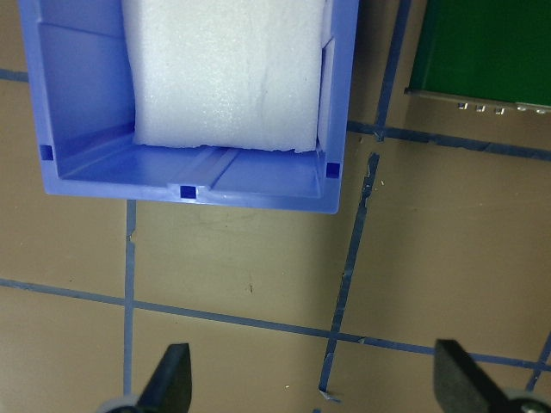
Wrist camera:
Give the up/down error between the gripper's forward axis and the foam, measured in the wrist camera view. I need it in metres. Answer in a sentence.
Aligning the fingers with the foam, as seen in the wrist camera, takes a vertical move of 0.154 metres up.
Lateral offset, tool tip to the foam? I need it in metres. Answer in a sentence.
Measured left/right from the fingertips, the foam sits 0.056 metres to the left.
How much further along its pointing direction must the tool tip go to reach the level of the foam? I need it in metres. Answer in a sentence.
In the gripper's forward direction, the gap from the tips to the foam measures 0.200 metres.
